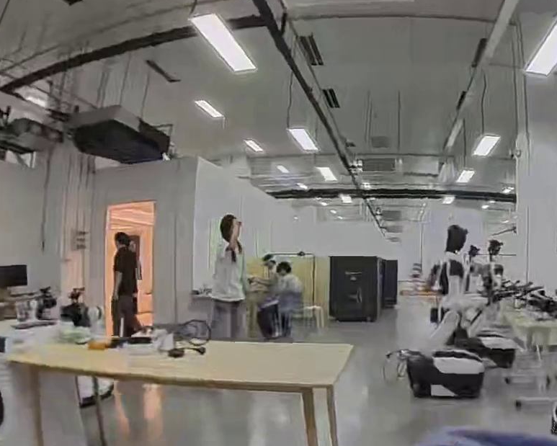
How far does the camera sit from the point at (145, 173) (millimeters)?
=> roughly 7383 mm
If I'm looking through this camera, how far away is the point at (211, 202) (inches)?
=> roughly 293.0 in
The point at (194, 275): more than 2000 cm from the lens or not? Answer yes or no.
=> no
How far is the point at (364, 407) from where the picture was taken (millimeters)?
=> roughly 3191 mm
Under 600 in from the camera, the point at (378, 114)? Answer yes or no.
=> yes
